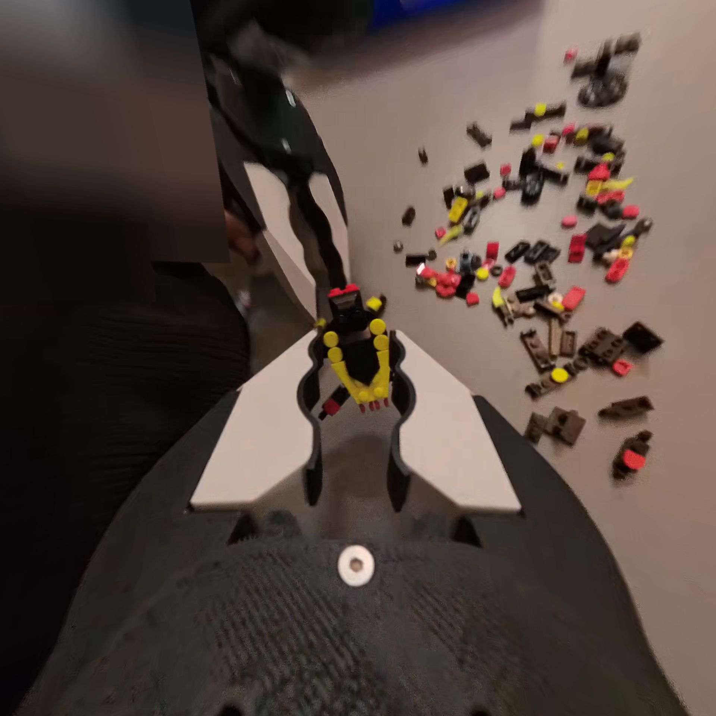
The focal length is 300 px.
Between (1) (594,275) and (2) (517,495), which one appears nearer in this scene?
(2) (517,495)

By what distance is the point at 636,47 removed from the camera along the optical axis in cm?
22.6

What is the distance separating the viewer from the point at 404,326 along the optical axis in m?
0.23

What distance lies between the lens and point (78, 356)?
173 millimetres

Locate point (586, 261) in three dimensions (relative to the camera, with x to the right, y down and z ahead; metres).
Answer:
(0.152, -0.064, 0.199)

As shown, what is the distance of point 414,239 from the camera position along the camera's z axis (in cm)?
24.8

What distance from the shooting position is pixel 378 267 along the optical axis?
24.9cm

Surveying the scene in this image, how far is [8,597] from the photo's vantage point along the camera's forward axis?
0.449 feet

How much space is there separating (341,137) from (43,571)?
0.41 m

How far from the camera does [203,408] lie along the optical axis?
0.735 feet

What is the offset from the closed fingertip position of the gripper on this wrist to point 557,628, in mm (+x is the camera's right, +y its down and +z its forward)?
(29, 53, -109)

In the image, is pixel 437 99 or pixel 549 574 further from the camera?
pixel 437 99

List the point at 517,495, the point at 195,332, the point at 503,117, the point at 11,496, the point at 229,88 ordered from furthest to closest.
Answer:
the point at 503,117 → the point at 195,332 → the point at 229,88 → the point at 11,496 → the point at 517,495

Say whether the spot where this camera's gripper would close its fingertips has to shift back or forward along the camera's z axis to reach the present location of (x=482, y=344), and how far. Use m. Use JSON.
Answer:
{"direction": "forward", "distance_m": 0.050}

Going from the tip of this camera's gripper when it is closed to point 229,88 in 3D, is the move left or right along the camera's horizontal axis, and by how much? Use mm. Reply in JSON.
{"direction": "left", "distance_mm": 75}

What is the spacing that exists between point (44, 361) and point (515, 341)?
27.2 cm

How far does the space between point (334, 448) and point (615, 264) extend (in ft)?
0.72

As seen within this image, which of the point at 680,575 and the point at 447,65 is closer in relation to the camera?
the point at 680,575

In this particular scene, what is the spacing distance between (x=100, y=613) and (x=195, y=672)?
0.02 metres

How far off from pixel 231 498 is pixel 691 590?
20.8 centimetres

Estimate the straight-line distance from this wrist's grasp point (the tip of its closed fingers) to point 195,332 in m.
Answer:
0.14

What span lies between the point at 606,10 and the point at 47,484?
53.7cm

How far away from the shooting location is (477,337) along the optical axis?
205 millimetres

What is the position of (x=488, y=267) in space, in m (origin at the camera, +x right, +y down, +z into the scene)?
(0.094, -0.065, 0.216)

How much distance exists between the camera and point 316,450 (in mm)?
74

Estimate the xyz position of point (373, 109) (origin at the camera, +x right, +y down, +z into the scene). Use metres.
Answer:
(0.016, -0.264, 0.319)

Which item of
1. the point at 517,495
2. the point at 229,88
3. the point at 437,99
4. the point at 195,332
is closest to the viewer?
the point at 517,495
